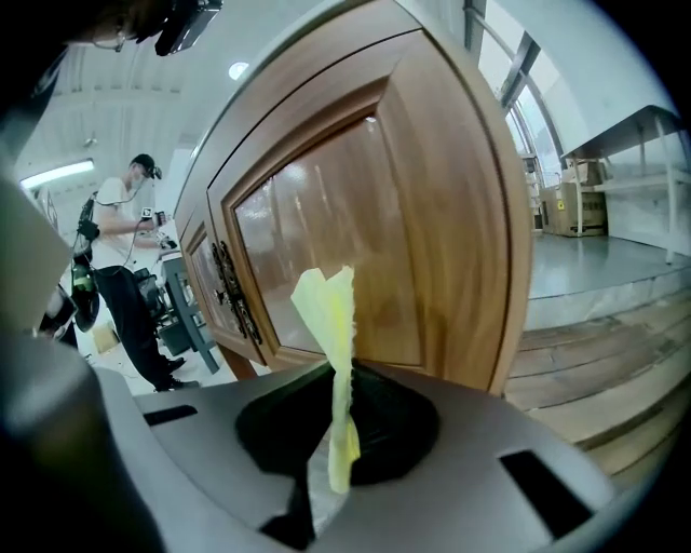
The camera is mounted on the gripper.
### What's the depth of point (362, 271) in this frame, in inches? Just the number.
4.2

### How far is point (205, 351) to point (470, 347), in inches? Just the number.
50.3

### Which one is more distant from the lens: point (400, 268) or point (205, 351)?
point (205, 351)

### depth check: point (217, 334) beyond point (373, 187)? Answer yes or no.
Yes.

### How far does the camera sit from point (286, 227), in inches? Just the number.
5.0

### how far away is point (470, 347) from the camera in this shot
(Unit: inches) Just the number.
3.2

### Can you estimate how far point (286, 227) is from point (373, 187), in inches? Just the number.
3.0

